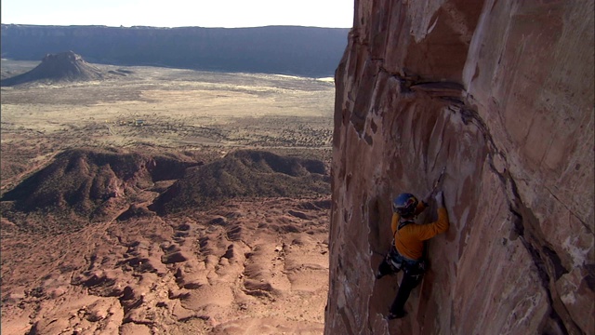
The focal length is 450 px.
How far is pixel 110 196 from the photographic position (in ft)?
105

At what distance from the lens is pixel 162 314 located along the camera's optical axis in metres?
17.4

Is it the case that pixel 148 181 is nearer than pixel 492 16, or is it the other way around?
pixel 492 16

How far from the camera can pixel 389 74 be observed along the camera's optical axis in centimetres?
759

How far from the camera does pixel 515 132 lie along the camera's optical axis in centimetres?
395

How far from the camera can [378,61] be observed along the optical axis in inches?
329

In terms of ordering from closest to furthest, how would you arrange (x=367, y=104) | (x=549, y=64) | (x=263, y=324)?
(x=549, y=64) → (x=367, y=104) → (x=263, y=324)

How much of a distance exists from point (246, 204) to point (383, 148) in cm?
2352

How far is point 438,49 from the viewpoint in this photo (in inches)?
236

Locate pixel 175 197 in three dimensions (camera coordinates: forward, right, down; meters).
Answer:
(31.31, -8.53, 2.11)

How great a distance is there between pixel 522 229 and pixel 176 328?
15.3m

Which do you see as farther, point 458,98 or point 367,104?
point 367,104

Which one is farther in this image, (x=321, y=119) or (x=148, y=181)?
(x=321, y=119)

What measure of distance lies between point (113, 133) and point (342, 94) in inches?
1921

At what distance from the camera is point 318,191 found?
32.4 metres

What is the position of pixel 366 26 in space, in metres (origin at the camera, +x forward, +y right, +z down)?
(9.29, 1.43, -2.91)

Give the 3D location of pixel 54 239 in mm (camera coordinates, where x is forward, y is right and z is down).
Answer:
(26672, -14443, 4280)

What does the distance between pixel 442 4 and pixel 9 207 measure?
1348 inches

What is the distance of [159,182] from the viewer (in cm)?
3541

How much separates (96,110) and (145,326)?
61808 mm

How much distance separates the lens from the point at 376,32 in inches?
336

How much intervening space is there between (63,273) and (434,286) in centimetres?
2163

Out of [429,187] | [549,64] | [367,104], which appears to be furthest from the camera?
[367,104]
